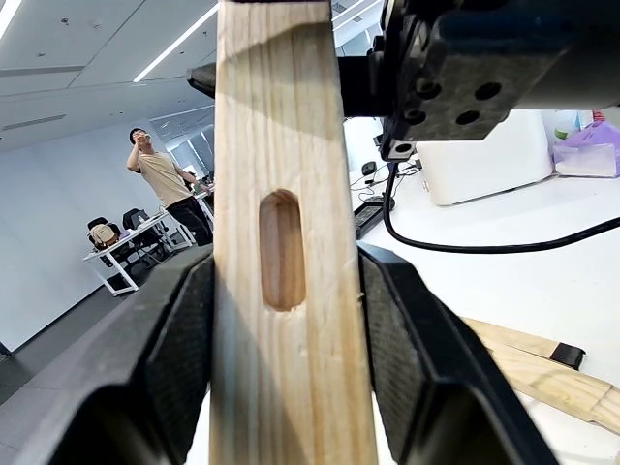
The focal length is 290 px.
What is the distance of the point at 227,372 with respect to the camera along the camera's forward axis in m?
0.076

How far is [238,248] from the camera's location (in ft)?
0.280

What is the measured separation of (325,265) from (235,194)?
0.117ft

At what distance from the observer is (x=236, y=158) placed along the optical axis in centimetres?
9.5

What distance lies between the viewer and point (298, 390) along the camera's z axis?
0.244 ft

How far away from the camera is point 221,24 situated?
107mm

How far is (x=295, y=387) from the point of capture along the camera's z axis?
7.5 cm

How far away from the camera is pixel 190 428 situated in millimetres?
66

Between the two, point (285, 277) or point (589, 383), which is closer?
point (285, 277)

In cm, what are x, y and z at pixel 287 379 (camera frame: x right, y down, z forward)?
(-0.4, 3.5, 7.5)

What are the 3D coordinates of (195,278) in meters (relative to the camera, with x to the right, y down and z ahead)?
(-0.027, 0.009, 0.072)

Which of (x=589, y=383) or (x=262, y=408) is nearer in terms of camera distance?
(x=262, y=408)

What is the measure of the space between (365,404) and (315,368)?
0.015 m

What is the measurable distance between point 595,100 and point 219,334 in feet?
0.557

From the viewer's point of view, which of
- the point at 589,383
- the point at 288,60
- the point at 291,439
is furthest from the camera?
the point at 589,383

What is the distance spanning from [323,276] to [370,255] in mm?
14

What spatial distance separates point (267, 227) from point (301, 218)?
1.2 centimetres

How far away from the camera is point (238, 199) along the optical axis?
0.091 m

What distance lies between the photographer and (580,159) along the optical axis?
628mm

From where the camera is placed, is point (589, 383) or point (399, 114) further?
point (589, 383)

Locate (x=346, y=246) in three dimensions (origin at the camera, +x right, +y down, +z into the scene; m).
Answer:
(0.012, 0.001, 0.084)

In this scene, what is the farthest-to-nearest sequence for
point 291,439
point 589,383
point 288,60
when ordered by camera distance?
1. point 589,383
2. point 288,60
3. point 291,439
